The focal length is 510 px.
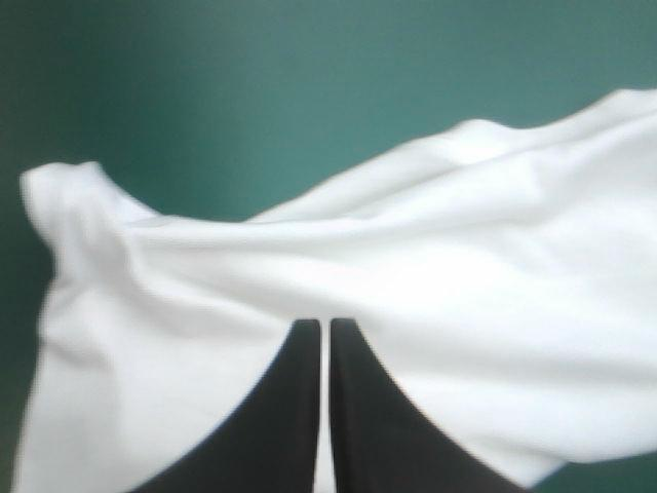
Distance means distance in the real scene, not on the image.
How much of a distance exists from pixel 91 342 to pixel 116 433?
4.2 centimetres

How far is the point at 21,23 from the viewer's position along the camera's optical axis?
26.6cm

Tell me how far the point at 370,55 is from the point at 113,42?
0.135 metres

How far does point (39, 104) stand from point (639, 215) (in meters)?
0.315

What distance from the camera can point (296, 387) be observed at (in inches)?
3.36

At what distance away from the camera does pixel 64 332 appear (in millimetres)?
234

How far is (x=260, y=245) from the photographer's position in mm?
235

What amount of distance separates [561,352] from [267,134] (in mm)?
187

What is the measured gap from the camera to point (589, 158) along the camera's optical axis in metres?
0.265

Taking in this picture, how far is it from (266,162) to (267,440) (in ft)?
0.668

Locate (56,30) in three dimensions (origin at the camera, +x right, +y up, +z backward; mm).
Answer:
(-139, 99, -266)

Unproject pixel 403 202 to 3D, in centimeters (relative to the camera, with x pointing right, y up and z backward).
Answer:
(3.9, 0.9, -25.0)

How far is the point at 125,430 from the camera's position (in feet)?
0.755

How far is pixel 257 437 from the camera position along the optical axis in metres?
0.071

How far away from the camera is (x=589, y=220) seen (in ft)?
0.881

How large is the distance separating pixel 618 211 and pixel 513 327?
8.5 centimetres

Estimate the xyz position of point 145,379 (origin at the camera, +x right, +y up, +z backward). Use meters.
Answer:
(-0.082, -0.073, -0.235)

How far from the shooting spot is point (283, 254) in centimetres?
23.9
